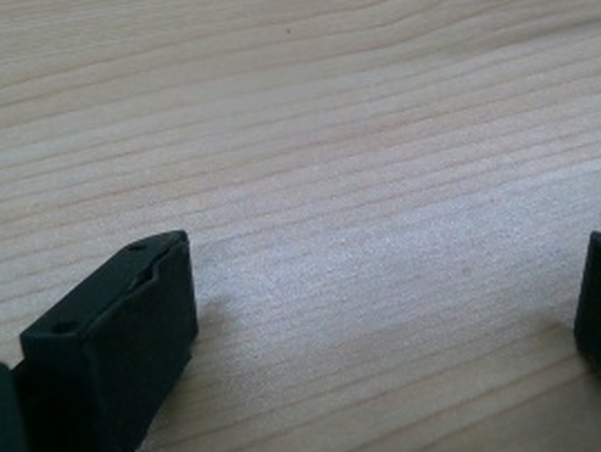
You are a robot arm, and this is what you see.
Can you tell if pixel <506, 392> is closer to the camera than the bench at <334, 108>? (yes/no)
Yes.
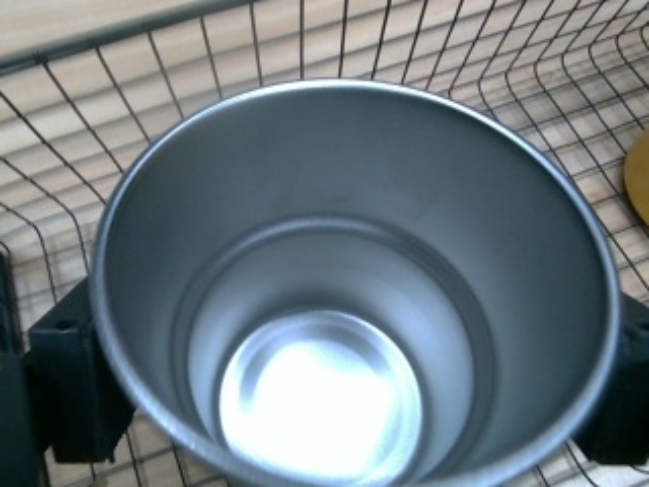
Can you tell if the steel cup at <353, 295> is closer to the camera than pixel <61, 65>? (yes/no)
Yes.
